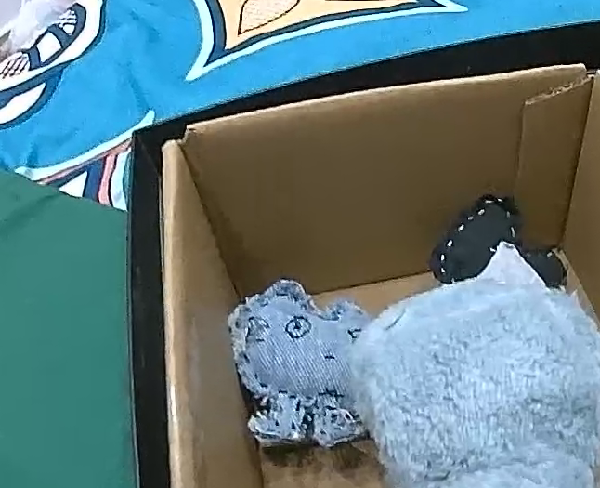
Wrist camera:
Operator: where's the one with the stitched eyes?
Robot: in the box, left of the fluffy one
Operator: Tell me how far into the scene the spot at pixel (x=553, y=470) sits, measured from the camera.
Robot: 16.1 centimetres.
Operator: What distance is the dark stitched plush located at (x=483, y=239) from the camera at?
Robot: 25.5 centimetres.
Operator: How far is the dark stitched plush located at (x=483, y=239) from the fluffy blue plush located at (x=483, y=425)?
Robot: 10.0 centimetres.
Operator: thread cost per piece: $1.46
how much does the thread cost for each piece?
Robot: the thread costs $1.46 per piece.
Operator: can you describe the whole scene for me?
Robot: an open cardboard box holds a few soft toys: a frayed denim one with a stitched face, a fluffy pale blue one and a dark one with white stitching. behind the box is a bright blue patterned cloth, and there's a plain green surface on the left.
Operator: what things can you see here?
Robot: soft toys, a cardboard box, patterned cloth, green surface
